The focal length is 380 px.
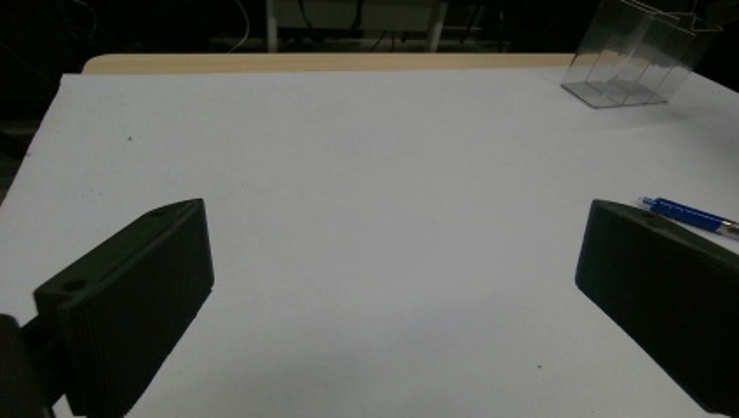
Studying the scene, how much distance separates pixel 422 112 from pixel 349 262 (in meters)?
0.202

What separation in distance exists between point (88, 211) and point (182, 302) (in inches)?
7.58

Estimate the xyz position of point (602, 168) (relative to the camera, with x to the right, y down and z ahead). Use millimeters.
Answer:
(209, -36, 335)

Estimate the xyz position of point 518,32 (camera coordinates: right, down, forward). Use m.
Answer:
(0.608, -0.712, 1.515)

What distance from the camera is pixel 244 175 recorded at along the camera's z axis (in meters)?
0.262

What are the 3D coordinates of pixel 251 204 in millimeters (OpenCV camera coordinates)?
(-75, -2, 242)

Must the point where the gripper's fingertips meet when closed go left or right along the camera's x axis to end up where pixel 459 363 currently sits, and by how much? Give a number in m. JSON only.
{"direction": "right", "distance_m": 0.034}

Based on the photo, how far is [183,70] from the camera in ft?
1.318

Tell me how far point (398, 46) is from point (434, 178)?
1.939 metres

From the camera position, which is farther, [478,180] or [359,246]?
[478,180]

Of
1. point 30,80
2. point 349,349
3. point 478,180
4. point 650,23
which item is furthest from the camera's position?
point 30,80

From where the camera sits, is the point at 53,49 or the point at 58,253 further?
the point at 53,49

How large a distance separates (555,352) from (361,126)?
0.738ft

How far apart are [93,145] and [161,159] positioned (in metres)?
0.050

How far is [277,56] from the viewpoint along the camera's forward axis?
46.0 centimetres

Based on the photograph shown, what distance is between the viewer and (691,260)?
69 mm

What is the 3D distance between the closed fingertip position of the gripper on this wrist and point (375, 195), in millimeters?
154

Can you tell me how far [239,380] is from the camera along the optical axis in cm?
16.4

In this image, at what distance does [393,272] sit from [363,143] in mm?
131

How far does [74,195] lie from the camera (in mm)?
227

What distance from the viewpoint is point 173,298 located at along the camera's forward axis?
73 millimetres

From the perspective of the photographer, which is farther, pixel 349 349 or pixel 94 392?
pixel 349 349

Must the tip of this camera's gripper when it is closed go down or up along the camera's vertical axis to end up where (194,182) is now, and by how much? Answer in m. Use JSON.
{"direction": "up", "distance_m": 0.024}

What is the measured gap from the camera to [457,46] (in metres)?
2.167

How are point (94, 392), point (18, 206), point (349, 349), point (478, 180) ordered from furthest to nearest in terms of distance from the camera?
1. point (478, 180)
2. point (18, 206)
3. point (349, 349)
4. point (94, 392)

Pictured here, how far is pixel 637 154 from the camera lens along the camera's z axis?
36.2 cm

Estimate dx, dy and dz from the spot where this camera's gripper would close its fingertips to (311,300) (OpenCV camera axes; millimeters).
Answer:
(-40, 42, 85)
